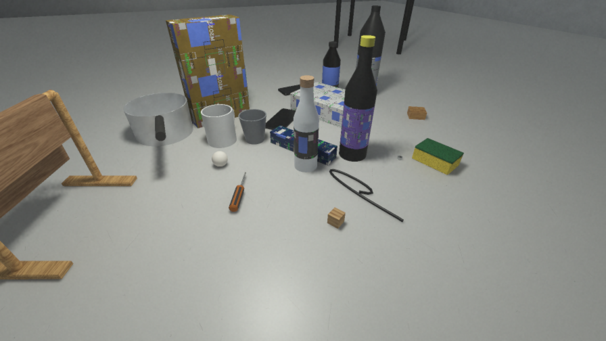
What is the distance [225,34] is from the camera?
2.648 ft

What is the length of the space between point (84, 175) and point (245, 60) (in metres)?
1.05

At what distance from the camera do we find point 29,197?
0.63 m

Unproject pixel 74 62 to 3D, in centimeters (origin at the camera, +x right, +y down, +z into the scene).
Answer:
(-118.7, -55.9, 145.4)

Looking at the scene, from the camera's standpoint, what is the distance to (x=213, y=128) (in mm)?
765

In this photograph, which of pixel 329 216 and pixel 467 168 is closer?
pixel 329 216

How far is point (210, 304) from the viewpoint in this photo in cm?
43.8

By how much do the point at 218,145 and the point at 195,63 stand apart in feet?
0.79

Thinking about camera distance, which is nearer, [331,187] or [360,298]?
[360,298]

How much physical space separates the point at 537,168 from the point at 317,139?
585 millimetres

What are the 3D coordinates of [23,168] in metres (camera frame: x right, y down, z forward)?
(-0.469, -0.004, 0.470)

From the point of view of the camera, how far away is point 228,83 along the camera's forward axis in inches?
34.82

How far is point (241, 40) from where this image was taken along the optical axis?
2.765 ft

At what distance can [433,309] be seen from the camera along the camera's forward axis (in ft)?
1.43

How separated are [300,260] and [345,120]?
36.5cm

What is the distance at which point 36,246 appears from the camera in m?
0.52

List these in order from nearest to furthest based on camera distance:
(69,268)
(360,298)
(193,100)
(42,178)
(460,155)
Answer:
(360,298)
(69,268)
(42,178)
(460,155)
(193,100)
